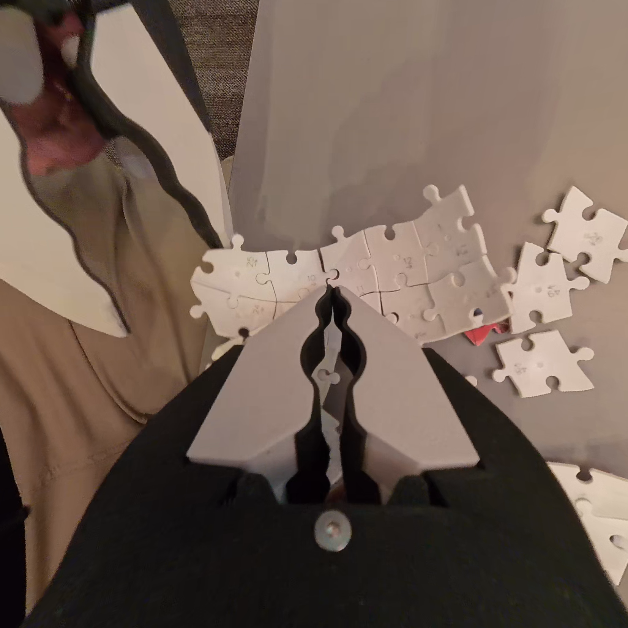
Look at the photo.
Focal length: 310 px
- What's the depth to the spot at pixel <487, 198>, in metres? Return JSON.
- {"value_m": 0.139}
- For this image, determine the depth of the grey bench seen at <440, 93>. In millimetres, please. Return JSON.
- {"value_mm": 145}
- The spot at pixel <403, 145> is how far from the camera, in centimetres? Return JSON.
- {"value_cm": 15.0}
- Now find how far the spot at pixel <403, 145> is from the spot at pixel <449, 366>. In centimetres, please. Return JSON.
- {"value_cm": 11.7}
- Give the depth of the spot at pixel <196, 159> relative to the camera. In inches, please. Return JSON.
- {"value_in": 5.1}
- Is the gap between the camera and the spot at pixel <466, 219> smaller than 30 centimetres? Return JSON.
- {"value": true}
